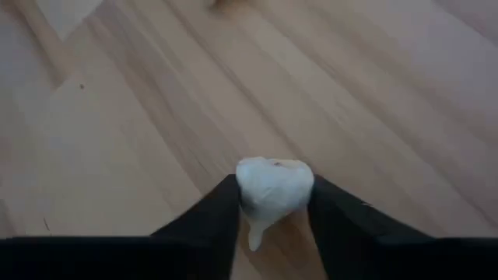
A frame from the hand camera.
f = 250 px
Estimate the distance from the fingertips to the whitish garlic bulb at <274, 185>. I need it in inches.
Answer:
0.6
